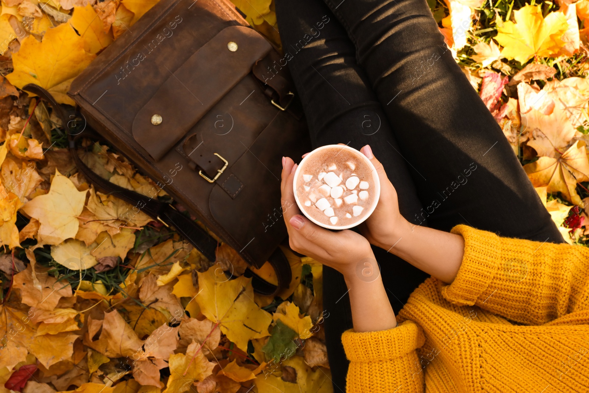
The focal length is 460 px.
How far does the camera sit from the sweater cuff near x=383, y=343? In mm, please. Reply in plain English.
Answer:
Measured from the camera, the sweater cuff near x=383, y=343 is 487 mm away.
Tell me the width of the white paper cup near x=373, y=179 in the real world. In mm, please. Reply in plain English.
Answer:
The breadth of the white paper cup near x=373, y=179 is about 91 mm.
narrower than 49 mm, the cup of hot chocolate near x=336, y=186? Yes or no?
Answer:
no
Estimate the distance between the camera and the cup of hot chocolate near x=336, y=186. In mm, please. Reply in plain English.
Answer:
The cup of hot chocolate near x=336, y=186 appears at a camera distance of 484 mm.
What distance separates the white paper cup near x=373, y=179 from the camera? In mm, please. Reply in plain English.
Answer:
The distance between the lens and the white paper cup near x=373, y=179 is 474 mm.
